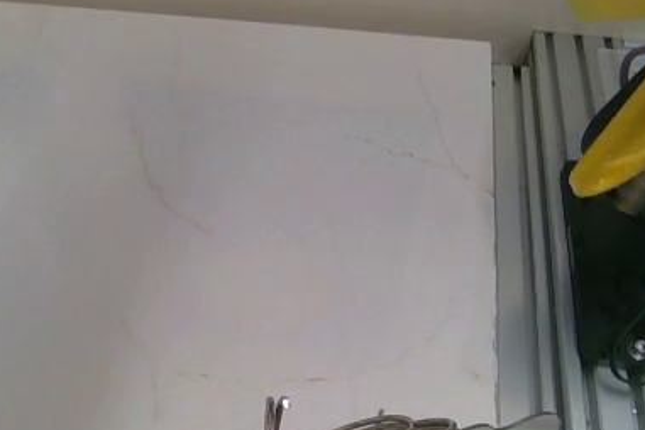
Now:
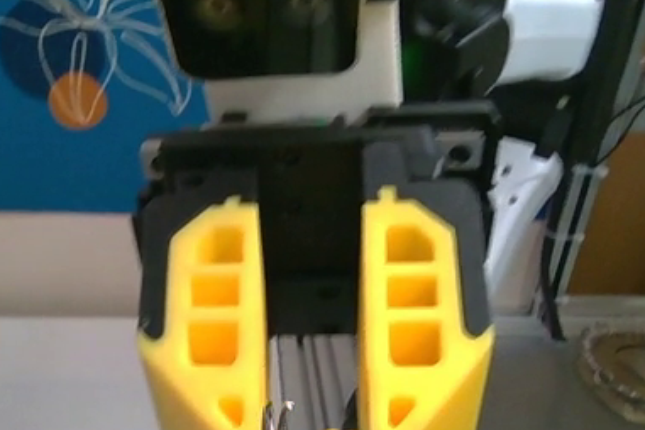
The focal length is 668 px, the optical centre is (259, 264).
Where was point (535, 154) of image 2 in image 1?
out of view
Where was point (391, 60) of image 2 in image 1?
out of view
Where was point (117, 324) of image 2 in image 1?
[311, 34]
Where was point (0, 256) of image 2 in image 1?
out of view
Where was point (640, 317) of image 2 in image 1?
out of view
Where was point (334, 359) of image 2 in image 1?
[560, 97]
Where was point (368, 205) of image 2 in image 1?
out of view
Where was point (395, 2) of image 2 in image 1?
out of view
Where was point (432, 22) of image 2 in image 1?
out of view
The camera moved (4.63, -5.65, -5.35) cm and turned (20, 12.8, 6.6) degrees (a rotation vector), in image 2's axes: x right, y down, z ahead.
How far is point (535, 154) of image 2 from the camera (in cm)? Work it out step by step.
Match in image 1: out of view, so can't triangulate
Depth ~ 47.7 cm
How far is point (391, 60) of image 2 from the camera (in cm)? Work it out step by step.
Match in image 1: out of view, so can't triangulate
Depth ~ 16.8 cm
